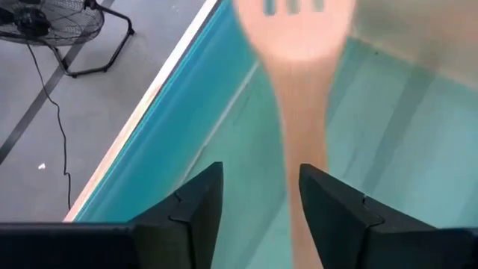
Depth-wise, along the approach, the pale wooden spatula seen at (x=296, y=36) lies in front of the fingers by 3.0 cm.
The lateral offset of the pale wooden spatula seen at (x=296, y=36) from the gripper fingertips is 1.7 cm to the right.
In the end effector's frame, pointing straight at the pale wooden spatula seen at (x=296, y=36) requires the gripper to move up.
